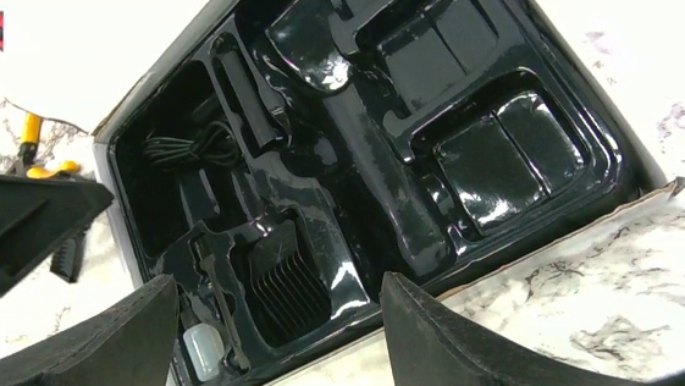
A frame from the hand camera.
(1) What distance is the black moulded tray seen at (x=423, y=138) from the camera at (centimeters)?
Solution: 20.9
(2) What's the biggest dimension of the small bottle seen at (x=203, y=341) (centimeters)?
Solution: 4.3
